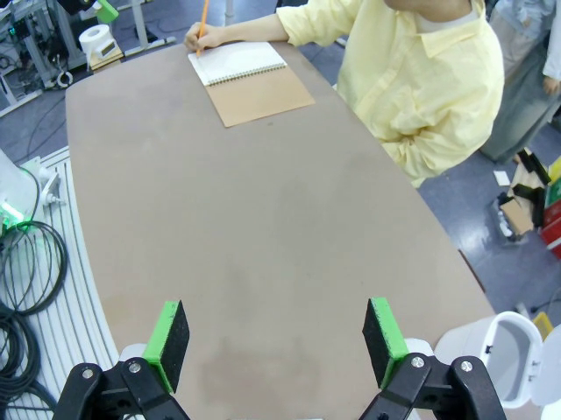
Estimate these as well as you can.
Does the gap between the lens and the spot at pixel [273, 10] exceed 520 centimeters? No.
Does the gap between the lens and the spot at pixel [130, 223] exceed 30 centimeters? Yes.
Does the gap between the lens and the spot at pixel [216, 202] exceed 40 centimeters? Yes.
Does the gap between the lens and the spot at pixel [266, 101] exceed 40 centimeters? Yes.
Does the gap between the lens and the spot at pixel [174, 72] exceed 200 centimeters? No.
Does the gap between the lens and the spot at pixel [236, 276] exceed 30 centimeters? Yes.
